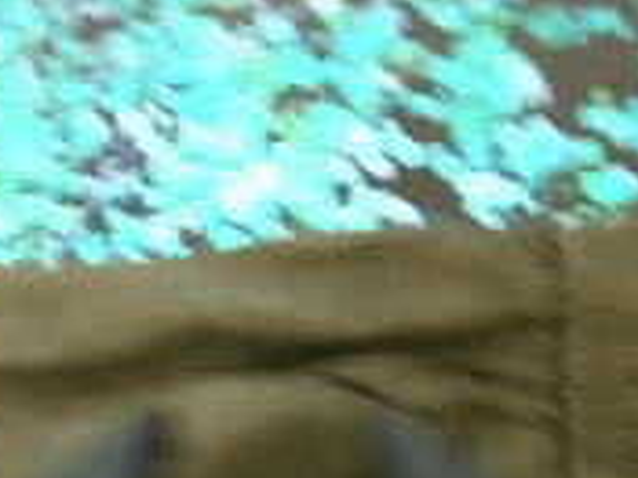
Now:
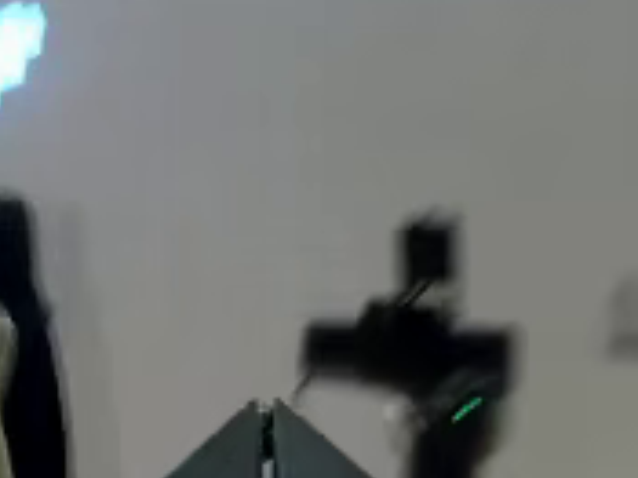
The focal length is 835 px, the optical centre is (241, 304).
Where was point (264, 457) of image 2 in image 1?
on the gripper
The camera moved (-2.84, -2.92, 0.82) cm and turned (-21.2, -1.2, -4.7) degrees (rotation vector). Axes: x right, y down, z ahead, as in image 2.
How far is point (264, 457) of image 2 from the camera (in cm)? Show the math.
In image 1: it moves with the camera, so can't triangulate
Depth by eye: about 14.0 cm
